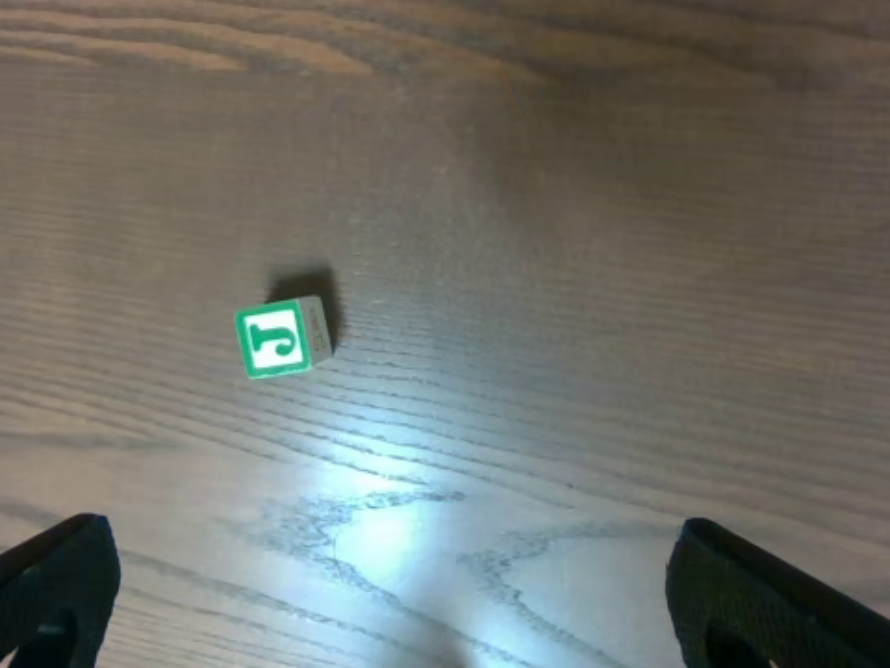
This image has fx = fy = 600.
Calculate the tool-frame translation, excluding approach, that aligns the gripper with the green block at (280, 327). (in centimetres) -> 4.2 cm to the left, 3.3 cm down
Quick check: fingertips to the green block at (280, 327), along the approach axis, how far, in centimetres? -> ~15.1 cm
